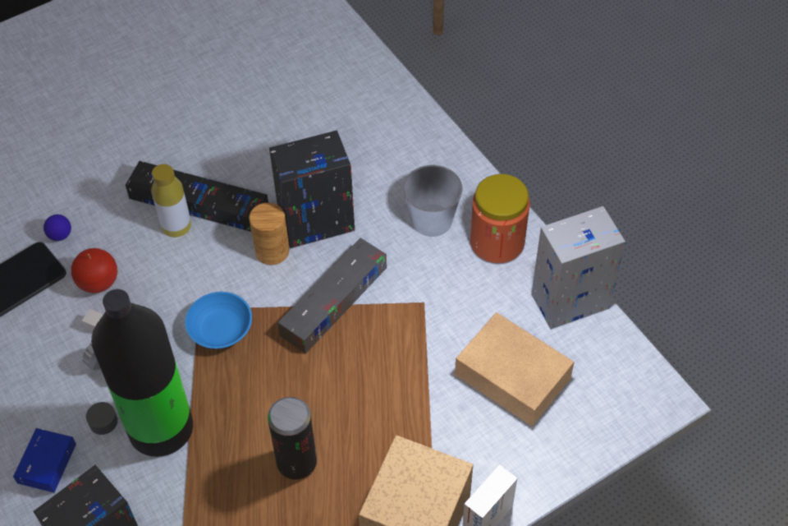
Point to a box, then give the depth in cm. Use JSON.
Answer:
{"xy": [313, 187], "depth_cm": 175.9}

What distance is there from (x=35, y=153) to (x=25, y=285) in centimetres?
25.5

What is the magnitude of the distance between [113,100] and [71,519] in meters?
0.807

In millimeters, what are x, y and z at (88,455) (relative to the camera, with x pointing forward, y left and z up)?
(1668, 404, -254)

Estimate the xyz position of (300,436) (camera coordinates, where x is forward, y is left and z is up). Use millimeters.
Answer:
(1546, 114, -212)

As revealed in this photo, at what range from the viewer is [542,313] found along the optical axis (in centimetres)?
178.0

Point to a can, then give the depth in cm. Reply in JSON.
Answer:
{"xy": [292, 437], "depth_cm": 154.1}

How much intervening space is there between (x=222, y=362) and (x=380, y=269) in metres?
0.261

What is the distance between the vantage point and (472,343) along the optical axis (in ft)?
5.600

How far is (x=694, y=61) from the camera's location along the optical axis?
327.1cm

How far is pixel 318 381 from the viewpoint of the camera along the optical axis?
172.6 centimetres

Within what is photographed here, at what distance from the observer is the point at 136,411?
156.0cm

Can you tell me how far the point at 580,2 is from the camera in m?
3.399

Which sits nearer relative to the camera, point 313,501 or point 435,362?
point 313,501

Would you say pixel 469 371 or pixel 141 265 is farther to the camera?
pixel 141 265

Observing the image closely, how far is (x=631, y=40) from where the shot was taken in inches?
130.51

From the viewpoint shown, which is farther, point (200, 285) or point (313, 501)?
point (200, 285)

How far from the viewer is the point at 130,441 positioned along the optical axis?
1664mm

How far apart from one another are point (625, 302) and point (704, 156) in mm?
487
